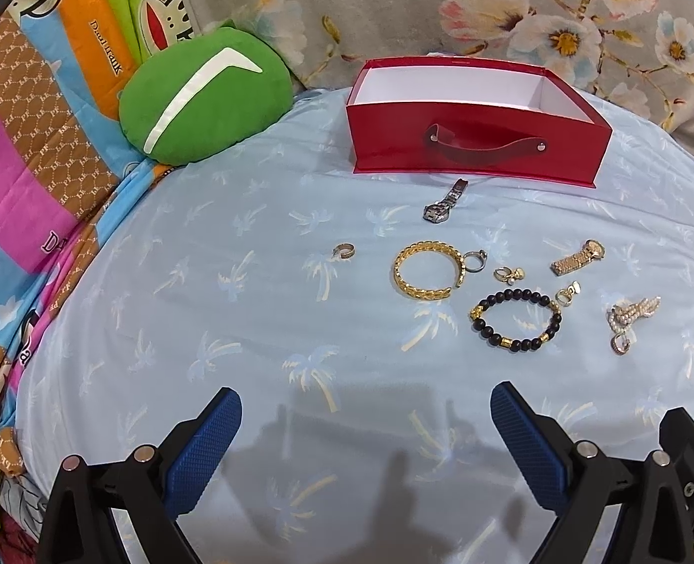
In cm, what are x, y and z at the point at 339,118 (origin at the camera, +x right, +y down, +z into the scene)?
(-1.6, -28.8, 48.6)

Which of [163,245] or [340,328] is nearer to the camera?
[340,328]

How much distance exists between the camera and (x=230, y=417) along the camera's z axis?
9.8cm

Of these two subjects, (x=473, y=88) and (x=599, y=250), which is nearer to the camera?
(x=599, y=250)

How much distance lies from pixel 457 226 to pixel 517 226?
63 mm

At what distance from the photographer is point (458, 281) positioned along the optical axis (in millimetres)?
231

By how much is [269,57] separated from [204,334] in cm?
58.1

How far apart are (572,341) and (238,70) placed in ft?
2.18

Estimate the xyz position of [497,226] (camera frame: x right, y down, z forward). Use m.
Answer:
(0.145, -0.055, 0.269)

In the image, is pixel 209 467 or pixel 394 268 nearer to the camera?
pixel 209 467

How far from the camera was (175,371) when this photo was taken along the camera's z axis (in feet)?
0.73

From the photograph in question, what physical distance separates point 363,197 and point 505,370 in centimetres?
22.8

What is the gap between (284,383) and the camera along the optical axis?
204 mm

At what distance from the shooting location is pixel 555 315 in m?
0.19

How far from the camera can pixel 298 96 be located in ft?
1.99

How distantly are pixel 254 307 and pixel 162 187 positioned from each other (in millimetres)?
378

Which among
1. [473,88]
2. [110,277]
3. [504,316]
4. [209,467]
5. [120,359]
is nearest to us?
[209,467]

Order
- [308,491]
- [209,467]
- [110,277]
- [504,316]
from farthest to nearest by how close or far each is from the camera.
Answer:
1. [110,277]
2. [504,316]
3. [308,491]
4. [209,467]

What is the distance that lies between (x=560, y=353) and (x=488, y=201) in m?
0.18

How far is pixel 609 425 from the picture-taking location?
0.13 meters

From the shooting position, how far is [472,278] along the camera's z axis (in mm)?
235

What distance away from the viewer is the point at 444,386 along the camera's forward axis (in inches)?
7.22

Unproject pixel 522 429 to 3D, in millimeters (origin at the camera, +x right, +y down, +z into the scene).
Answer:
(55, 46, 77)
